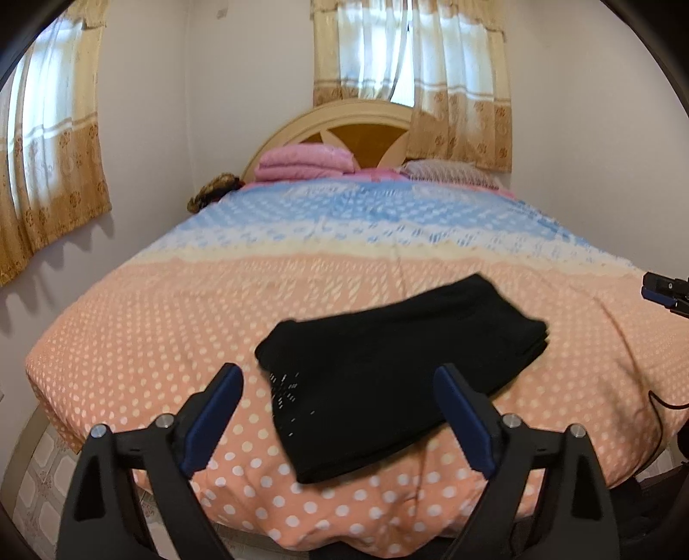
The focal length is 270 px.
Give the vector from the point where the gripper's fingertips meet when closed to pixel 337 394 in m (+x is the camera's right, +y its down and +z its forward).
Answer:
(0.001, 0.044, 0.067)

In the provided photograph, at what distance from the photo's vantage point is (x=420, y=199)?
0.936 m

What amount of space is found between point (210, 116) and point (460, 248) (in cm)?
214.7

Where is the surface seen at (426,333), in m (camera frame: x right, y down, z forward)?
(0.087, 0.038, 0.244)

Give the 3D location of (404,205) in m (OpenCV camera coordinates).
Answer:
(0.231, -0.302, 0.843)

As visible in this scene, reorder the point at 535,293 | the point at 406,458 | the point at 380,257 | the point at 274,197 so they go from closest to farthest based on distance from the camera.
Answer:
the point at 406,458
the point at 535,293
the point at 380,257
the point at 274,197

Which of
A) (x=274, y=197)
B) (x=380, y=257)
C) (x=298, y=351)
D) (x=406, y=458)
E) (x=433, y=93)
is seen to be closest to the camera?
(x=406, y=458)

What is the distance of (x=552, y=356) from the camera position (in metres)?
0.220

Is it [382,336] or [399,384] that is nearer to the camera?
[399,384]

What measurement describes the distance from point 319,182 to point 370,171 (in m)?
0.551

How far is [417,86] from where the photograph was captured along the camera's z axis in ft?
4.381

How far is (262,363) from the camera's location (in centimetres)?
23.7

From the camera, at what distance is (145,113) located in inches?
43.74

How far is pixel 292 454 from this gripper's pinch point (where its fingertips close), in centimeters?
8.7

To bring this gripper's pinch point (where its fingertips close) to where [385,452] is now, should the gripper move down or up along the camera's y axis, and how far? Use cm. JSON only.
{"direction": "down", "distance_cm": 7.6}

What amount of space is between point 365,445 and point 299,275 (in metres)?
0.327

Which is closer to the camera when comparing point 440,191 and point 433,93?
point 440,191

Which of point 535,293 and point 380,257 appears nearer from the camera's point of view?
point 535,293

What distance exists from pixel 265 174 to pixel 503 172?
1.762 m

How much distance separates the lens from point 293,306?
366mm

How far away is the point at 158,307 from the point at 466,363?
17.39 inches

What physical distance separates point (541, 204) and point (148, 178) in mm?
3069

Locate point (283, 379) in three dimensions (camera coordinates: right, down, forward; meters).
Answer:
(-0.045, 0.072, 0.213)

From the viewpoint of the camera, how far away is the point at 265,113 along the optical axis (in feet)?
5.230

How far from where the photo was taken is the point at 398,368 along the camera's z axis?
0.697 ft

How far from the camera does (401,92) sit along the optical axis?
4.702 feet

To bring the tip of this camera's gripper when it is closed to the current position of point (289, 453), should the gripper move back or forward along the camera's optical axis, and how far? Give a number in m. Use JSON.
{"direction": "forward", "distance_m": 0.028}
